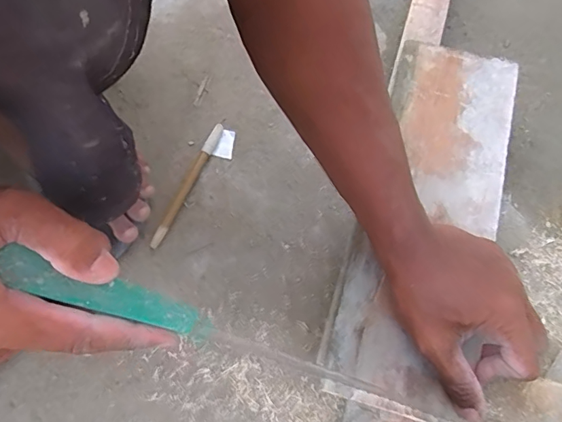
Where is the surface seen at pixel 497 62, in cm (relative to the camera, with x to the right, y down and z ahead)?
(19.8, -13.6, 42.3)

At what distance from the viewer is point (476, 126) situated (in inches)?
15.89

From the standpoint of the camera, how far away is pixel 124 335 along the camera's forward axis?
22.6 cm

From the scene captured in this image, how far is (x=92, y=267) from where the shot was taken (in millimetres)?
220

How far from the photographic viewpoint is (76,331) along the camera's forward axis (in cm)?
21.4

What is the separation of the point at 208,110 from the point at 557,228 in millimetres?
365

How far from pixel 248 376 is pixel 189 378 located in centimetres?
5.1

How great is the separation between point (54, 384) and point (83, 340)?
23.6 cm

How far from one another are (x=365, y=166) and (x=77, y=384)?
0.313 metres

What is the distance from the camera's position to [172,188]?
1.533 feet

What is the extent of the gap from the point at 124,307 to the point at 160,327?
0.020 metres

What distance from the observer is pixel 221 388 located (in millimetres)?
395

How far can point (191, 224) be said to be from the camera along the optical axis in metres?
0.450

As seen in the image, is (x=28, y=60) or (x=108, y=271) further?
(x=108, y=271)

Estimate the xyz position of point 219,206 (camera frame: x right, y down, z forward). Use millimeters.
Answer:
(-60, -4, 456)

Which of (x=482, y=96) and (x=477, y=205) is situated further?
(x=482, y=96)

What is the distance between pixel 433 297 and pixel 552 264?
0.599ft

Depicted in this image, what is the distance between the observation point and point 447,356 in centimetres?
30.5

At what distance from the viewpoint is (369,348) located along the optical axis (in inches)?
13.25

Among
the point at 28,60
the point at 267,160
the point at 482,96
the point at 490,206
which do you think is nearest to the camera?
the point at 28,60

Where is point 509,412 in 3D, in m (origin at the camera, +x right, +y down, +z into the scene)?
(0.158, 0.140, 0.321)

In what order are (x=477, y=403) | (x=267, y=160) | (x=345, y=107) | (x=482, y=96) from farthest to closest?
(x=267, y=160) → (x=482, y=96) → (x=477, y=403) → (x=345, y=107)

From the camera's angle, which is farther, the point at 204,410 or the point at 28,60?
the point at 204,410
